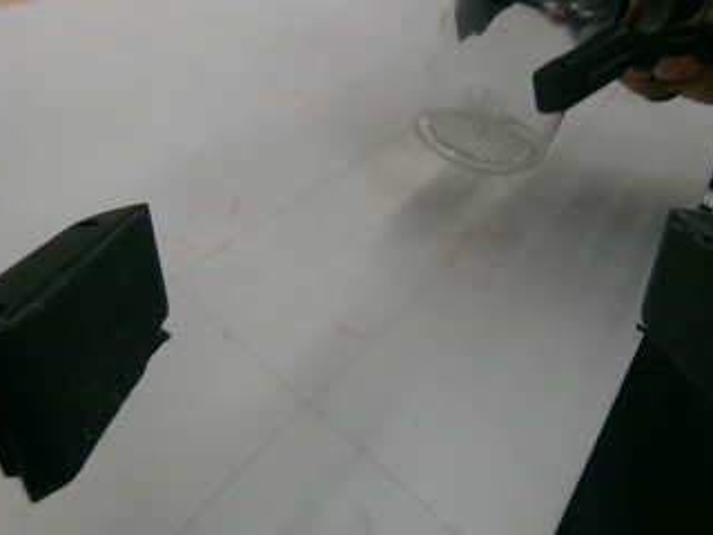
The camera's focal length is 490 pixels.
Q1. Find the distance between the spot at [466, 237] and the camera. [cm] Answer in JSON.
A1. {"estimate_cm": 29.1}

Q2. How far away from the viewer does the spot at [179, 36] sit, in cm? Answer in JSON.
A2. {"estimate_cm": 40.5}

Q3. Which of these is closer to the viewer: the spot at [607, 203] or the spot at [264, 391]? Answer in JSON.
A3. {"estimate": "spot at [264, 391]"}

